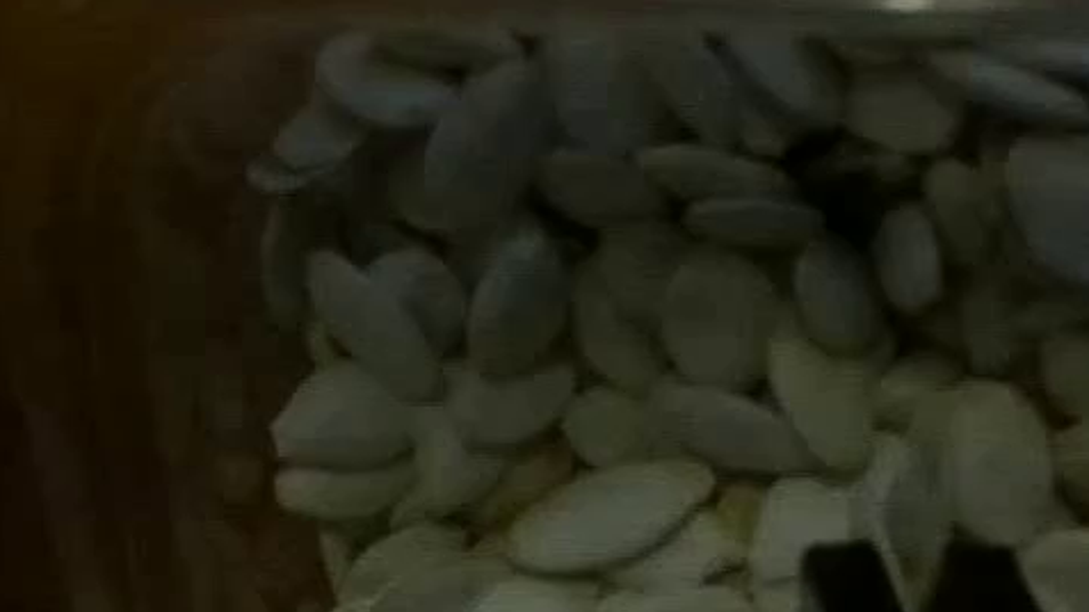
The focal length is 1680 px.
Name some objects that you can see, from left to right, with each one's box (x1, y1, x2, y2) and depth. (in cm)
- white pumpkin seed: [306, 251, 443, 402]; 18.3 cm
- white pumpkin seed: [315, 32, 457, 130]; 17.5 cm
- white pumpkin seed: [400, 59, 555, 233]; 17.4 cm
- white pumpkin seed: [509, 459, 717, 575]; 19.2 cm
- white pumpkin seed: [648, 381, 810, 475]; 18.5 cm
- white pumpkin seed: [660, 247, 781, 390]; 18.1 cm
- white pumpkin seed: [845, 66, 963, 155]; 17.0 cm
- white pumpkin seed: [872, 203, 943, 315]; 17.5 cm
- white pumpkin seed: [938, 381, 1057, 548]; 18.0 cm

